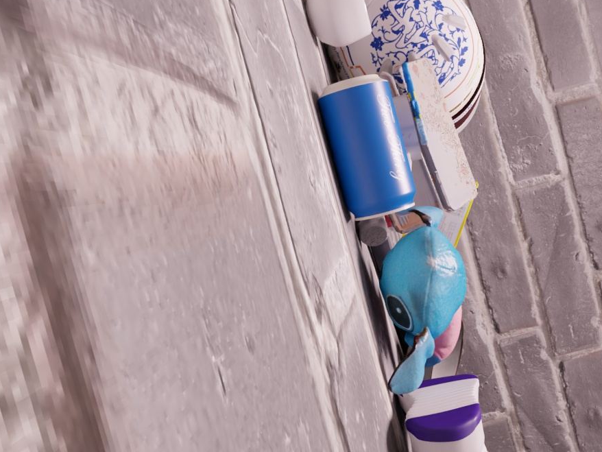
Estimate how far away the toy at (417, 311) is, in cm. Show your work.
Edge pixels: (408, 210), (423, 377)
True span ≈ 19.5 cm
Span in pixels = √((423 − 408)² + (377 − 210)²) = 168 px
Focal length ≈ 630 px
Depth = focal length × true span ÷ span in pixels = 630 × 19.5 ÷ 168 = 73.1 cm
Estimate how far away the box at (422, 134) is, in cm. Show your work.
Edge pixels: (406, 62), (413, 229)
True span ≈ 23.0 cm
Span in pixels = √((413 − 406)² + (229 − 62)²) = 167 px
Depth = focal length × true span ÷ span in pixels = 630 × 23.0 ÷ 167 = 86.8 cm
